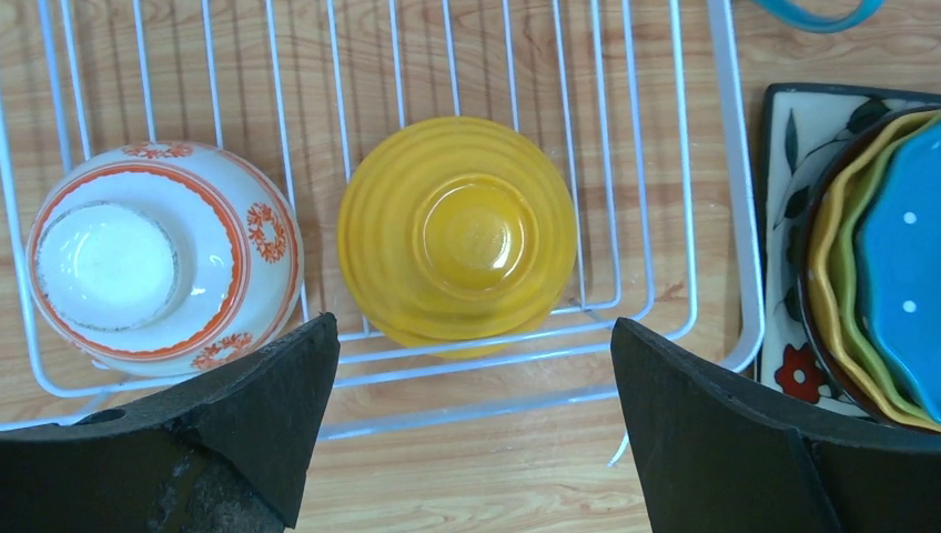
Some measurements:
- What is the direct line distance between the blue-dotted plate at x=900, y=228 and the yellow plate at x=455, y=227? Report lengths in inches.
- 9.7 inches.
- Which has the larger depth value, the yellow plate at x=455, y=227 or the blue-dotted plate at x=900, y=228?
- The blue-dotted plate.
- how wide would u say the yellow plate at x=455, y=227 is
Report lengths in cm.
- 11.9 centimetres.
